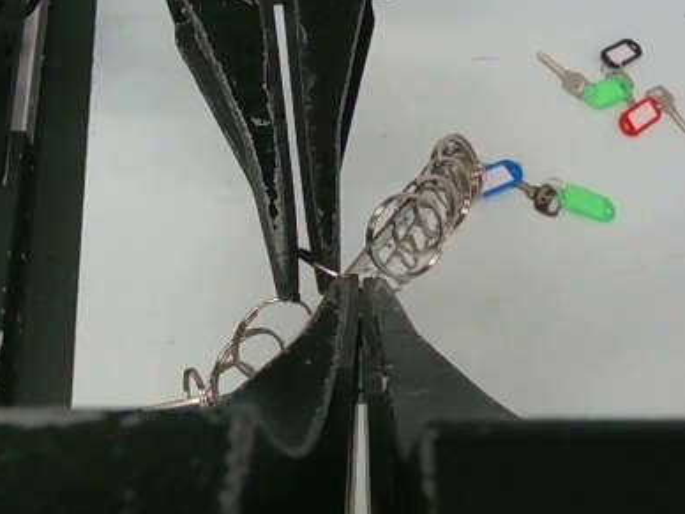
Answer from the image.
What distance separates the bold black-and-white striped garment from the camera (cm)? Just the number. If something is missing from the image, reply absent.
absent
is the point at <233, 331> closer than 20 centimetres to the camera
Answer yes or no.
No.
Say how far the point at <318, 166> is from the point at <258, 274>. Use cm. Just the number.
32.2
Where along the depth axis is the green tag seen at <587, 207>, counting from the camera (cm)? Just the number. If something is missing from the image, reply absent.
52.0
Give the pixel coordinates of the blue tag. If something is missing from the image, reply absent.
<500, 175>
